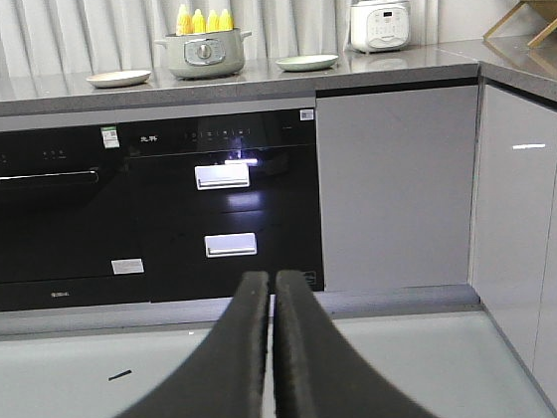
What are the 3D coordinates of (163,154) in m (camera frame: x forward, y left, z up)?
(1.488, 0.347, 0.164)

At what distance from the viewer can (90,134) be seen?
4.805ft

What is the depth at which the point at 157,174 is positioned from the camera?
1514 millimetres

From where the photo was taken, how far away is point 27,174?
151.4 cm

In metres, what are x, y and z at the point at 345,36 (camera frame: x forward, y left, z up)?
(1.940, -0.267, 0.686)

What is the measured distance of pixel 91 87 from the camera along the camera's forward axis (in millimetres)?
1556

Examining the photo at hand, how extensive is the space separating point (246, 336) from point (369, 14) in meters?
1.804

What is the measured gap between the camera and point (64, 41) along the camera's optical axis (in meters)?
1.968

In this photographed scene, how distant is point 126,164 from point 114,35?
0.764 m

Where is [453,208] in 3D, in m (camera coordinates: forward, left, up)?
(1.546, -0.541, 0.002)

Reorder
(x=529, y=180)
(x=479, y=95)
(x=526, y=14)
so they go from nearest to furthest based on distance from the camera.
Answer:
(x=529, y=180) → (x=479, y=95) → (x=526, y=14)

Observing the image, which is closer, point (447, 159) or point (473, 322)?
point (447, 159)

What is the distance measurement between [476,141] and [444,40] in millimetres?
686

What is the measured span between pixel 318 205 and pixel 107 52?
3.658 ft

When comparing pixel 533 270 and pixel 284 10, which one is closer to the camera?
pixel 533 270

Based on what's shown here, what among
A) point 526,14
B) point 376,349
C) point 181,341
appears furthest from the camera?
point 526,14

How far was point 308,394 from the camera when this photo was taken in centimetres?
7.1

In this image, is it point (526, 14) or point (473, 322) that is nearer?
point (473, 322)

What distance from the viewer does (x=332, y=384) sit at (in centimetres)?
7.3

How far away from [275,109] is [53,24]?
114.1 cm

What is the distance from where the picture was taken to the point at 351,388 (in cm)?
7.2

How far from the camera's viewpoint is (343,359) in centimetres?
8.1

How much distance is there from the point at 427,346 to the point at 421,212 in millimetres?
404
